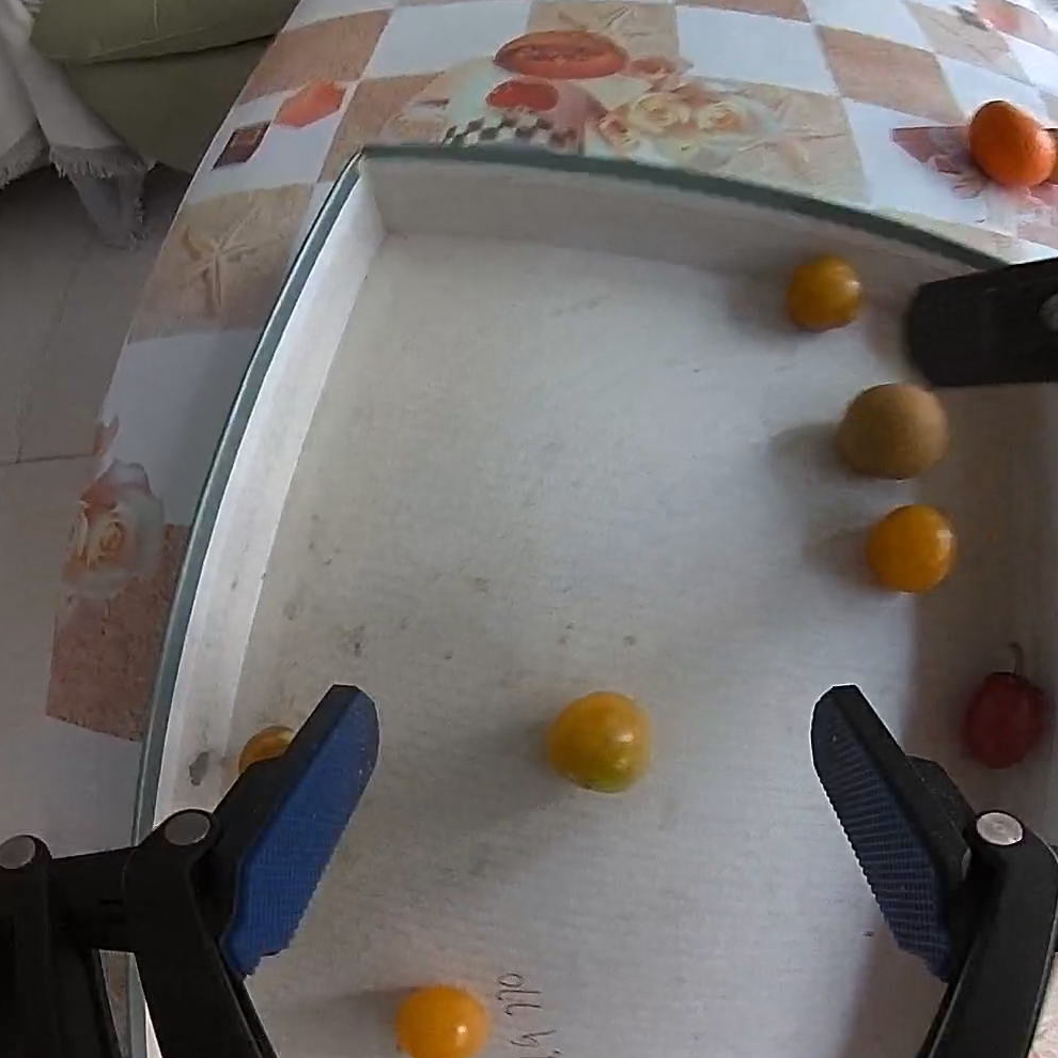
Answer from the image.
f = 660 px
[request] If the camera swivels sideways, in which direction, left or right, is the brown kiwi lost before it is ever centred?
[reply] Left.
[request] Sliding the brown kiwi straight sideways out of the frame, which way is the shorter trip, right or left?
[reply] Right.
[request] Which side edge of the image, right or left, would the red fruit at pixel x=1004, y=719 reach if pushed sideways along the longest route out?
[reply] Left.
[request] With x increasing toward the image's left edge, which of the red fruit at pixel x=1004, y=719 or the yellow tomato at pixel x=601, y=741 has the smaller x?
[reply] The red fruit.
